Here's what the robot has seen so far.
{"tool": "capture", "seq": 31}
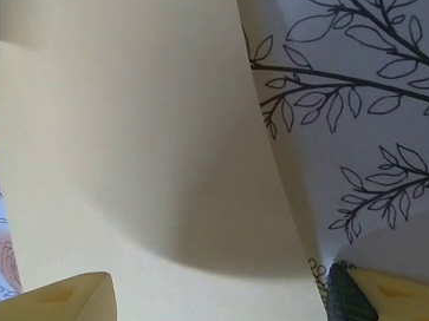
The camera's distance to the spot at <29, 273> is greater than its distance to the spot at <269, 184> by 6.7 cm.
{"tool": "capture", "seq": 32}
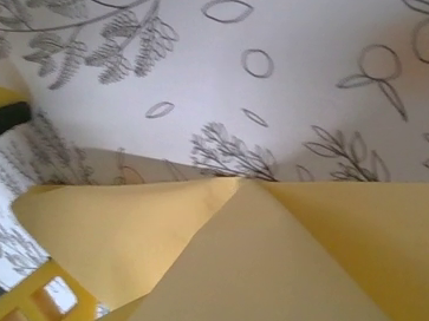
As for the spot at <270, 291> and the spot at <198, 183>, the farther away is the spot at <198, 183>.
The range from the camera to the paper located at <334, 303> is 7.5 cm.
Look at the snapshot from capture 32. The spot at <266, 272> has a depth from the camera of 8.0 cm.
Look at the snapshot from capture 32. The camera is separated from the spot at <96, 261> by 12.9 cm.
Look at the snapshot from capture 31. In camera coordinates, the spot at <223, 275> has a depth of 11.0 cm.
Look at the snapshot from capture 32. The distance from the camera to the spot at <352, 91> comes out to 7.4 cm.
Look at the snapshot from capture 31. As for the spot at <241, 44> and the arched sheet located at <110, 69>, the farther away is the arched sheet located at <110, 69>.
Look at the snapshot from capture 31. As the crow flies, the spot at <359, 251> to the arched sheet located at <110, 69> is 6.7 cm.
